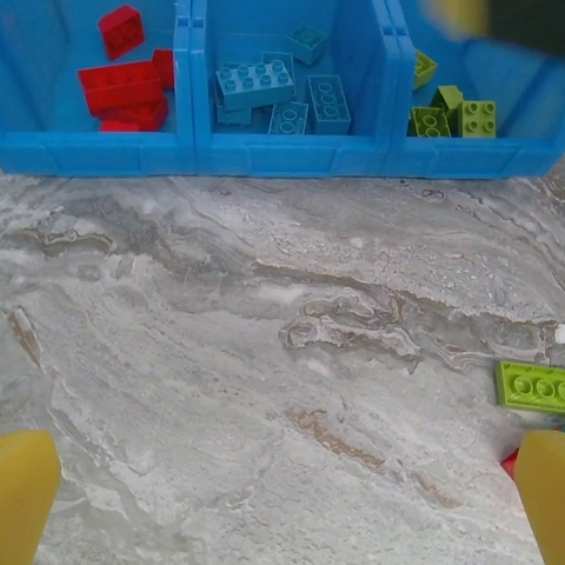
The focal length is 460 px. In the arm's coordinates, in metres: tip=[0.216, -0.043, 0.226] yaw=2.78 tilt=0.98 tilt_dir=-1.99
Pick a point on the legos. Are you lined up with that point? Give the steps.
Legos: pixel (539, 386)
Where the gripper would land if lowered straight down: (254, 519)
Error right in the image: about 0.201 m
Error up in the image: about 0.087 m
Image right, in the arm's axes = (cos(yaw), sin(yaw)) = (cos(2.78), sin(2.78)) = (-0.935, 0.354)
Image up, in the arm's axes = (-sin(yaw), cos(yaw)) = (-0.354, -0.935)
Move = error right * image right + error up * image up = 0.201 * (-0.935, 0.354) + 0.087 * (-0.354, -0.935) = (-0.219, -0.010) m
Goal = tip + move = (0.216, -0.043) + (-0.219, -0.010) = (-0.003, -0.053) m
Length of the move = sqrt((-0.219)^2 + (-0.010)^2) = 0.219 m
Lined up (within 0.02 m)? 0.219 >= 0.02, so no
